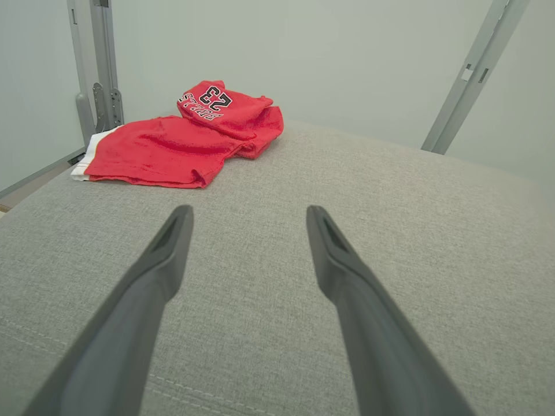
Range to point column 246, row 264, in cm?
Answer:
approximately 22.9 cm
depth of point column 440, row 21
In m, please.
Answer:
approximately 0.633 m
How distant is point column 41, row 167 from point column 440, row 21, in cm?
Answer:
approximately 100.9 cm
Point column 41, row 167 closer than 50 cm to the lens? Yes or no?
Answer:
no
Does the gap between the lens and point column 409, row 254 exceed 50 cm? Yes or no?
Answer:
no
